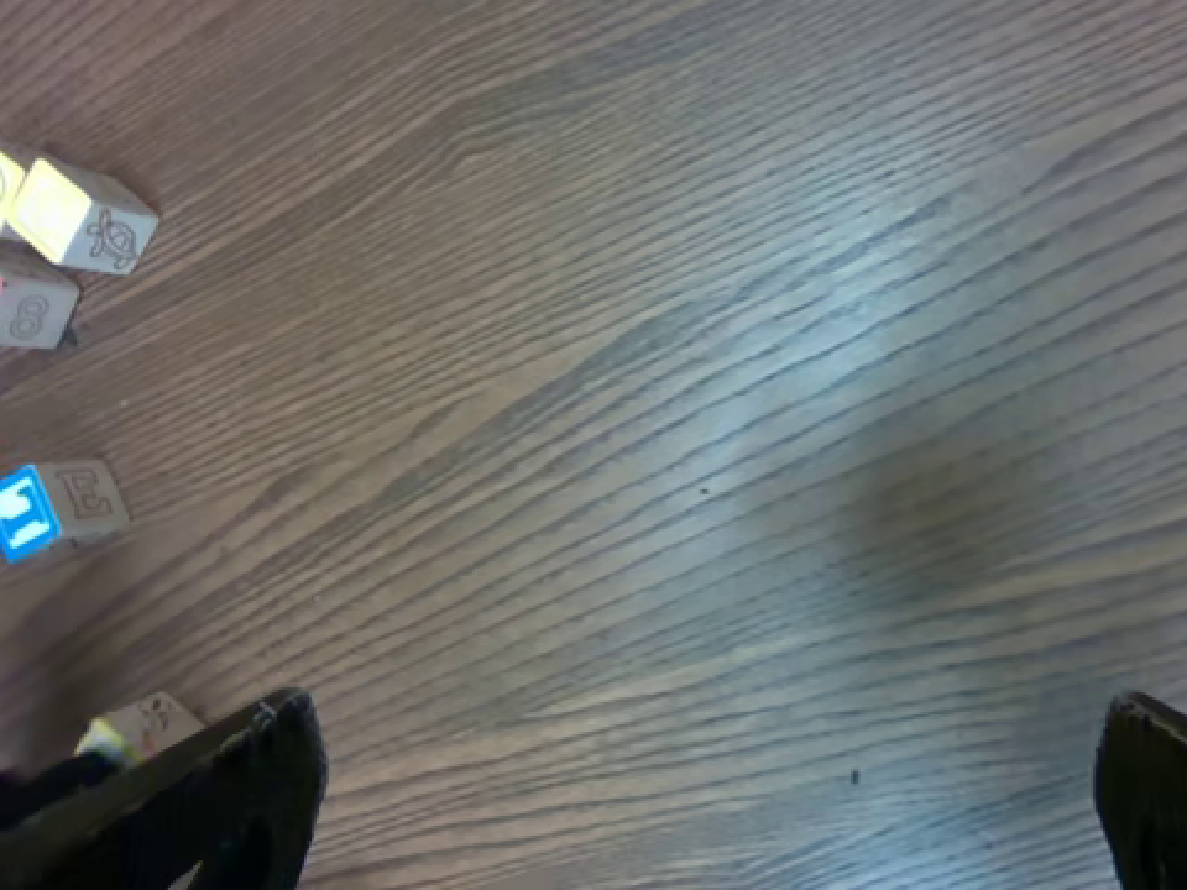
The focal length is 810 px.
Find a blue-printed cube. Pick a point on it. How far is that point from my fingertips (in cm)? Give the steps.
Where the fingertips would meet: pixel (703, 736), depth ≈ 9.5 cm
Blue-printed cube: pixel (55, 503), depth ≈ 30.8 cm
Ahead = object depth - fingertip depth = 30.8 - 9.5 = 21.3 cm
Right of the fingertips ≈ -25.2 cm
Down from the fingertips ≈ -1.1 cm
Distance = √(ahead² + right² + down²) = √(21.3² + (-25.2)² + (-1.1)²) = 33.0 cm
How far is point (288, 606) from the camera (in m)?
0.321
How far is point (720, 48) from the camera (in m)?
0.272
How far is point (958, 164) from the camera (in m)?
0.258
